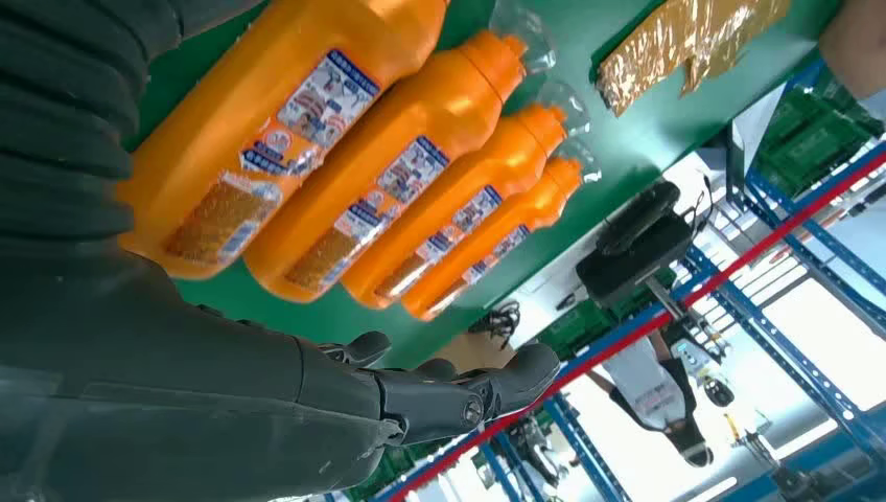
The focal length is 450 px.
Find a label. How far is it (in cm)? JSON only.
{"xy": [333, 96], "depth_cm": 26.1}
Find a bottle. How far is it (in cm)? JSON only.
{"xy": [238, 145], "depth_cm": 25.6}
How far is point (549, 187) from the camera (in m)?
0.528
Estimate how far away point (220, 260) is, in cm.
29.9
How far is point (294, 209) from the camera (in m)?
0.340
